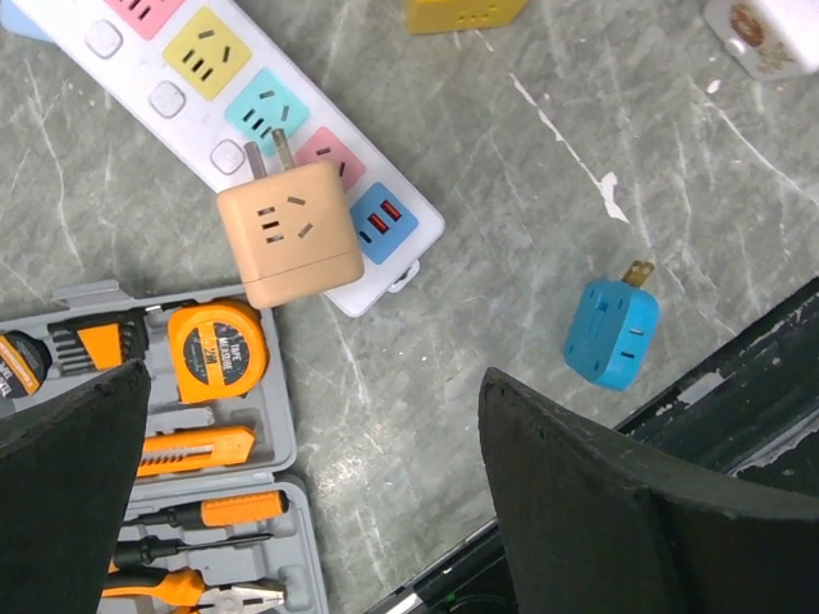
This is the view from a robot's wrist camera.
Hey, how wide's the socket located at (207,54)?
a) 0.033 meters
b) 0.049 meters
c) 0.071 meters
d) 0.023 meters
a)
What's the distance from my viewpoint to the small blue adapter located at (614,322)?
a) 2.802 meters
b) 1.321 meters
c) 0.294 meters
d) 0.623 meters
c)
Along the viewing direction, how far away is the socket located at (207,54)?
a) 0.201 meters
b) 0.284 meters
b)
